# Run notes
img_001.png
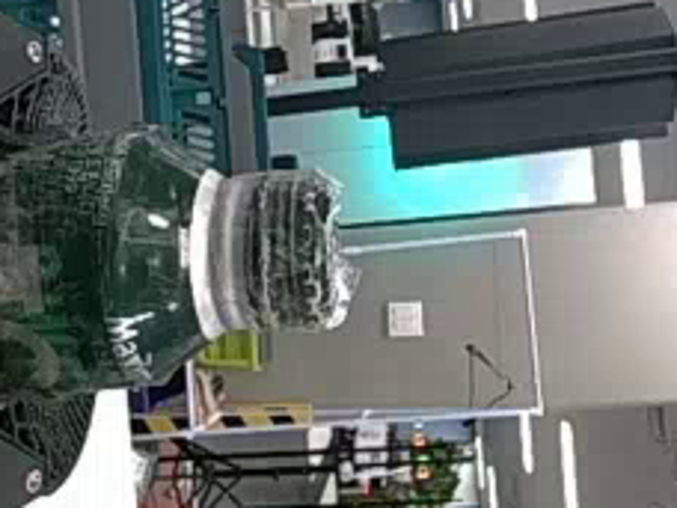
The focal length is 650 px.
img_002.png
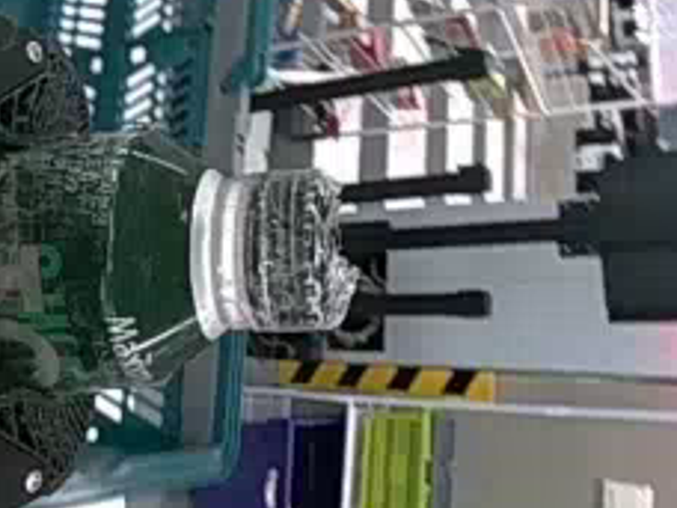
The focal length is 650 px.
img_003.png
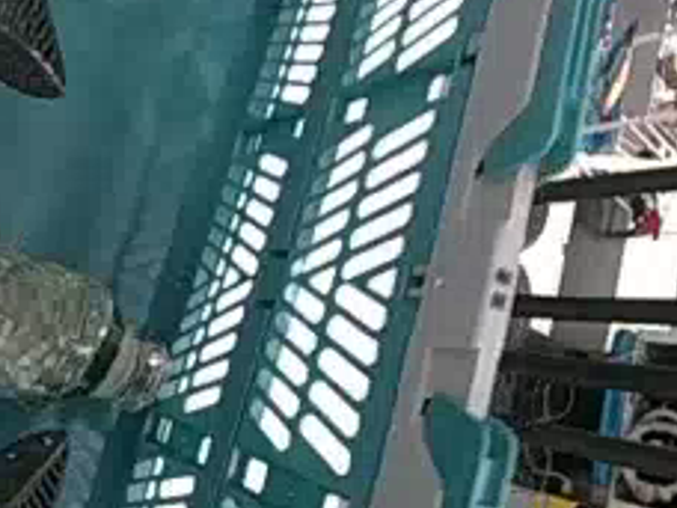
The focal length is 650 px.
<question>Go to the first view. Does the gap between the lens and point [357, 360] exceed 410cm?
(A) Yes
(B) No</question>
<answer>B</answer>
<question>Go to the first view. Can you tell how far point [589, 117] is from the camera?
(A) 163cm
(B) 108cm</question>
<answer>A</answer>
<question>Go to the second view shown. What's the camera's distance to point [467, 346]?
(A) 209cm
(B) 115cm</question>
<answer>A</answer>
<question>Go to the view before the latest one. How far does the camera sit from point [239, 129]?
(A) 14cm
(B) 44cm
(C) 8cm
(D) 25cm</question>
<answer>B</answer>
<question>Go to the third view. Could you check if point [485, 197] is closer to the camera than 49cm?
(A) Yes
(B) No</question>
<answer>A</answer>
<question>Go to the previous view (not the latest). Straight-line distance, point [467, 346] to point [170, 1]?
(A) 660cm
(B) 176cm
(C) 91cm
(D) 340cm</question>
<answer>B</answer>
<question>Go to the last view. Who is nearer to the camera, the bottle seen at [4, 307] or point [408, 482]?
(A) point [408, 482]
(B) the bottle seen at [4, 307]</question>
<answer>A</answer>
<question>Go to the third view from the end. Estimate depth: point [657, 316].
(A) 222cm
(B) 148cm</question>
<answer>A</answer>
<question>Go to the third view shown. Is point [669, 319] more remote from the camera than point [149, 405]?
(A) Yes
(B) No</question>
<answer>A</answer>
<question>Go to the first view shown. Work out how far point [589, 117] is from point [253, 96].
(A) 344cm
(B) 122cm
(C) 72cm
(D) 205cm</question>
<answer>B</answer>
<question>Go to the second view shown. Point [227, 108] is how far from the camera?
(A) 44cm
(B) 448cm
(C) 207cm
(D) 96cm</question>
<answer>A</answer>
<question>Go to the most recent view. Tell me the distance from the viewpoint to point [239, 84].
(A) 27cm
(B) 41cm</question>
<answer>B</answer>
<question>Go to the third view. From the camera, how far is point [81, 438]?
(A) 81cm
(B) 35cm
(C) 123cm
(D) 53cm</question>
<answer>B</answer>
